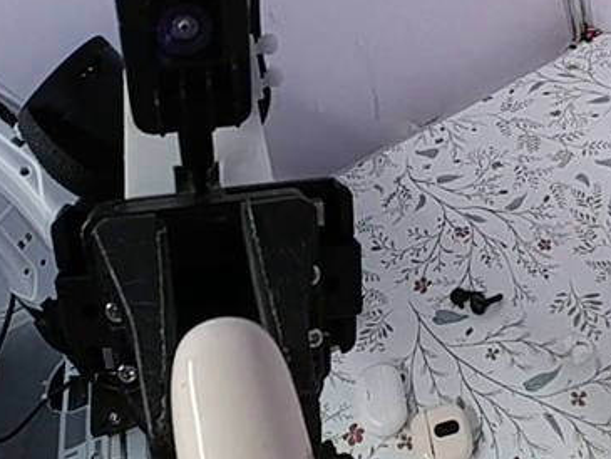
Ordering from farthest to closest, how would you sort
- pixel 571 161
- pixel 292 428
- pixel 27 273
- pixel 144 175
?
pixel 571 161 → pixel 27 273 → pixel 144 175 → pixel 292 428

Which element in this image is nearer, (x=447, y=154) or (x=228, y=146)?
(x=228, y=146)

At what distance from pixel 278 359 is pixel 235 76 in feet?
0.28

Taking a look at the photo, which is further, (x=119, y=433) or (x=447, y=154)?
(x=447, y=154)

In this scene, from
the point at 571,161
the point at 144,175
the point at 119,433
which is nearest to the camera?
the point at 144,175

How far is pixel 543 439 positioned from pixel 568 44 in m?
0.65

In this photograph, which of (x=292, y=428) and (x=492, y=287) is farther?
(x=492, y=287)

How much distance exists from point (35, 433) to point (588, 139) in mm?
712

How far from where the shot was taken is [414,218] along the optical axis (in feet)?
2.04

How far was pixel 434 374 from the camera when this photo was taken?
47.3 centimetres

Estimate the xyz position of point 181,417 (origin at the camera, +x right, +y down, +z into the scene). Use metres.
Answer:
(-0.021, 0.033, 0.093)

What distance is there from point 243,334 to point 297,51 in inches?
25.59

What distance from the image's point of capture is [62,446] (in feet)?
1.81

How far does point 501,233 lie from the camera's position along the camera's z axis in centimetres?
55.7

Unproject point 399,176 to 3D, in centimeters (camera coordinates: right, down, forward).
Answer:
(11.4, -6.2, 68.5)

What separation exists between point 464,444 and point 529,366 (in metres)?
0.09

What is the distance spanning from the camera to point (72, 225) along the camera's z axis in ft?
0.58

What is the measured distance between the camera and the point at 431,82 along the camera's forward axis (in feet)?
2.57

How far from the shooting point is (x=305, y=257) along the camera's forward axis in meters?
0.15

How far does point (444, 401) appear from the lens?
0.45m

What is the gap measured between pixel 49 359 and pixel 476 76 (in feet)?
2.33

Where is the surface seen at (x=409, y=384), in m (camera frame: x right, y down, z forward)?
(0.091, 0.132, 0.475)

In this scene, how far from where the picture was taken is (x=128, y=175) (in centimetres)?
18.7
